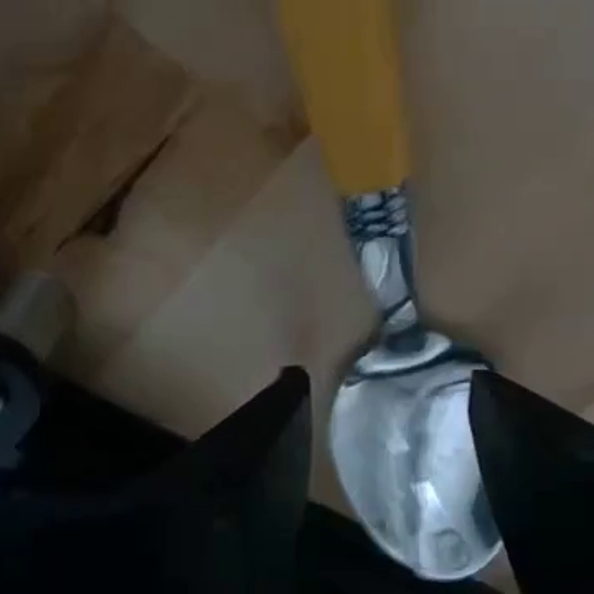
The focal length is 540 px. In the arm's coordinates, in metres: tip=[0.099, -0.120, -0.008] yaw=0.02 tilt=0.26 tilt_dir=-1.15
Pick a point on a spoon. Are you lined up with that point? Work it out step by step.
Spoon: pixel (411, 454)
Going straight down, the gripper lands at: (392, 368)
Offset right in the image ≈ 0.004 m
Offset up in the image ≈ -0.017 m
Image right, in the arm's axes = (cos(yaw), sin(yaw)) = (cos(0.02), sin(0.02)) = (1.000, 0.020)
Image up, in the arm's axes = (-sin(yaw), cos(yaw)) = (-0.020, 1.000)
Move = offset right × image right + offset up × image up = 0.004 × (1.000, 0.020) + (-0.017) × (-0.020, 1.000) = (0.004, -0.017) m
New position = tip + move = (0.099, -0.120) + (0.004, -0.017) = (0.103, -0.137) m
Distance to move = √(0.004² + (-0.017)²) = 0.017 m
Lined up (within 0.02 m)? 0.017 < 0.02, so yes
